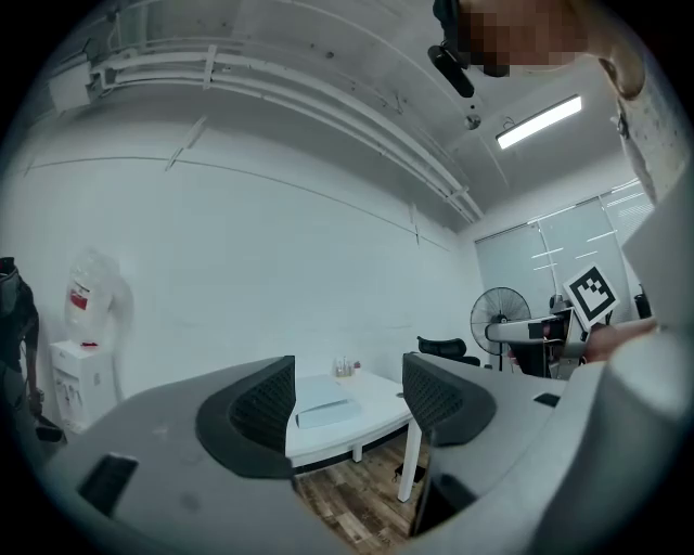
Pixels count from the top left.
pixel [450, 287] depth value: 2.1 meters
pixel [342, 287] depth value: 1.2 meters
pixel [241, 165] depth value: 1.0 meters
